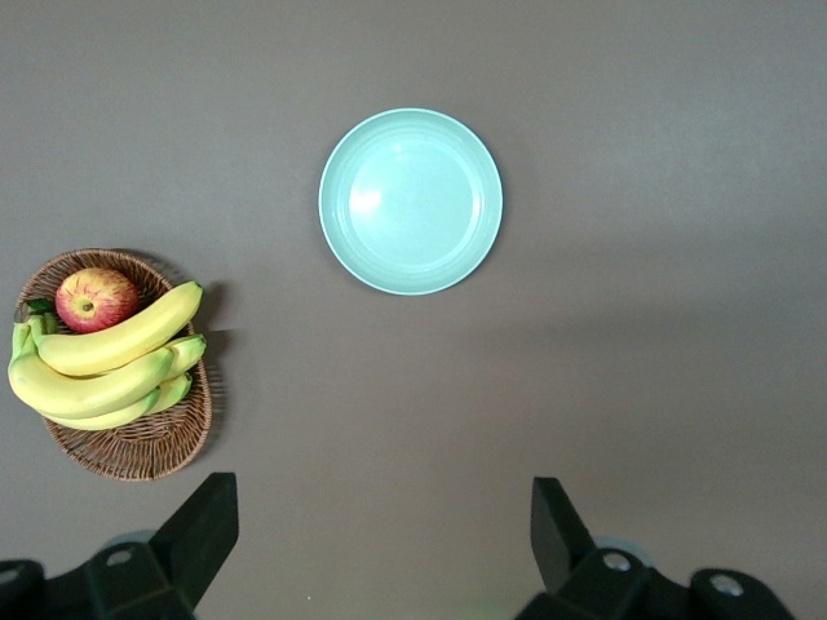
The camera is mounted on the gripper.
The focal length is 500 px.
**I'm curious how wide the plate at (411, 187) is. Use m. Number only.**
0.198

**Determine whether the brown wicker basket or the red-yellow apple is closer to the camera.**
red-yellow apple

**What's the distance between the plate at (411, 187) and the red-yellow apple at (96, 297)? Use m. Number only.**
0.353

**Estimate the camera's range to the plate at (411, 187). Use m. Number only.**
0.557

